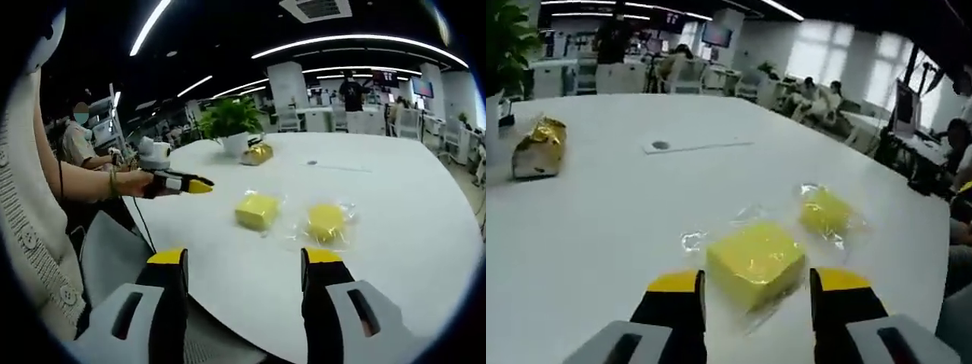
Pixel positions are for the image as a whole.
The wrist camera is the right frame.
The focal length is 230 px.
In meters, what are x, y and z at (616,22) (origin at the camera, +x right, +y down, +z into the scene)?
(-1.359, -1.758, 1.902)

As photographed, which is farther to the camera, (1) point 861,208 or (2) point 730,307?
(1) point 861,208

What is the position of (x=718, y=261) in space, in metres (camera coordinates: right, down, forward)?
(-0.012, 0.076, 0.211)

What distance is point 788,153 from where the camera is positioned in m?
0.616

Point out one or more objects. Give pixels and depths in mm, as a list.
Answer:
- squared block [753,263]: 211 mm

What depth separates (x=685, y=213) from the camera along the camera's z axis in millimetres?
322

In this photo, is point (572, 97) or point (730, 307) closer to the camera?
point (730, 307)

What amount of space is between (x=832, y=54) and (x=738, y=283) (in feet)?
18.111

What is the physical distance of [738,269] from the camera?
0.659ft

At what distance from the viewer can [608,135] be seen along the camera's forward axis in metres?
0.493

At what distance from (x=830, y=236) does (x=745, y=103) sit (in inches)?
37.84

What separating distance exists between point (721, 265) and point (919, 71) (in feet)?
16.270

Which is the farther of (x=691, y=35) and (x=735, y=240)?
(x=691, y=35)

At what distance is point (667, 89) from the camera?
2736 mm

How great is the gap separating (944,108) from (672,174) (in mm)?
4810

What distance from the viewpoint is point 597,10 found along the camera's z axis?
3.746 metres

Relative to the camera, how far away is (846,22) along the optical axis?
3.750m

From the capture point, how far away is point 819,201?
1.091 feet
